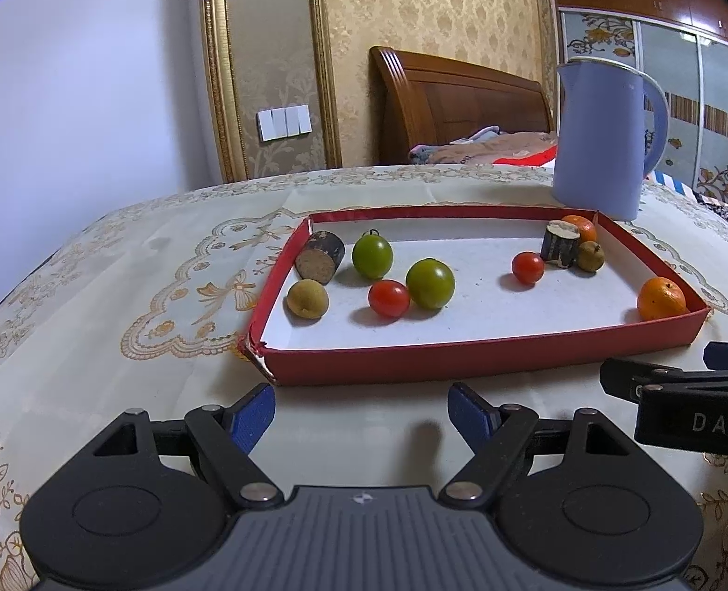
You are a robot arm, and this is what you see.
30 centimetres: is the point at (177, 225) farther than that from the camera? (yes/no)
yes
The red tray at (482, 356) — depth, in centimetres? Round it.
17 centimetres
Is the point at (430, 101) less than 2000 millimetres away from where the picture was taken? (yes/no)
yes
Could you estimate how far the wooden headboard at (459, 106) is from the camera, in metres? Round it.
1.38 metres
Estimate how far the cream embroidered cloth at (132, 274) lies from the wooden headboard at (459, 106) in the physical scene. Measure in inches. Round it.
59 inches
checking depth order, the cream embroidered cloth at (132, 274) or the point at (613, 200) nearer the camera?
the cream embroidered cloth at (132, 274)
